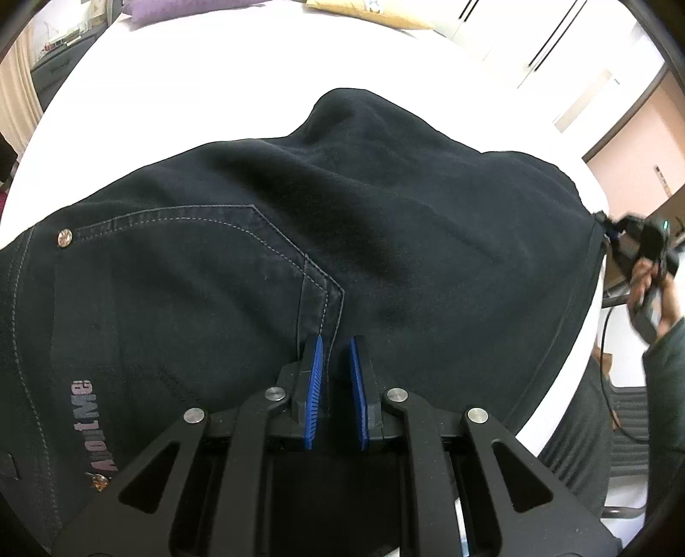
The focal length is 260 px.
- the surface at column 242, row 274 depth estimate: 12.4 cm
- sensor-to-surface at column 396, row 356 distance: 12.7 cm
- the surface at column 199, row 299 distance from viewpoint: 11.9 cm
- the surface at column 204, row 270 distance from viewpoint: 12.2 cm
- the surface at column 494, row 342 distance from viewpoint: 13.8 cm
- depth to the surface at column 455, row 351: 13.3 cm
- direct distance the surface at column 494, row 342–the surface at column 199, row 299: 16.8 cm
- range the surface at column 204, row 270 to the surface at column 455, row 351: 14.0 cm
